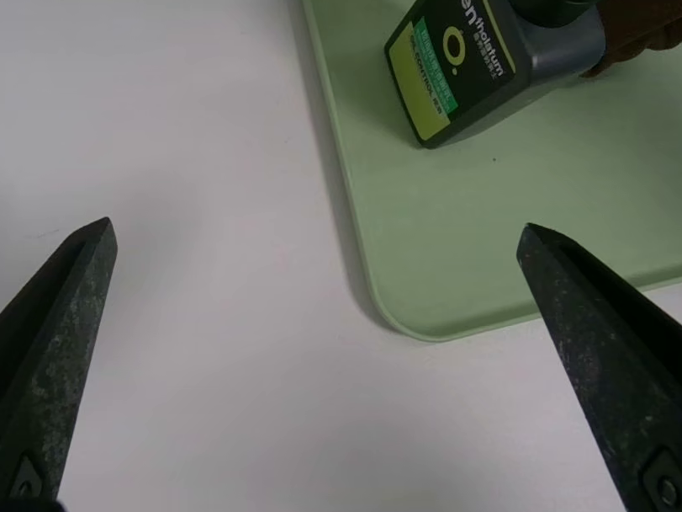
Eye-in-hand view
Query: What is the distance between the camera and the spot at 582,428? Tell me briefly.
Result: The camera is separated from the spot at 582,428 by 30.7 cm.
Query: What is the distance between the camera and the spot at 552,69? Tell me briefly.
Result: The camera is separated from the spot at 552,69 by 20.5 cm.
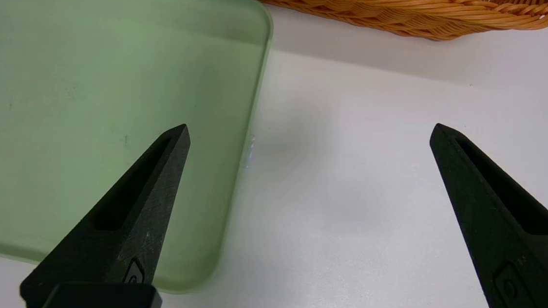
Query: What is the distance between the camera and the spot at 198,287? Tell me briefly.
Result: The camera is separated from the spot at 198,287 by 26.3 cm.
Query: What is the distance between the camera and the spot at 438,282? Tell me briefly.
Result: The camera is separated from the spot at 438,282 by 26.4 cm.
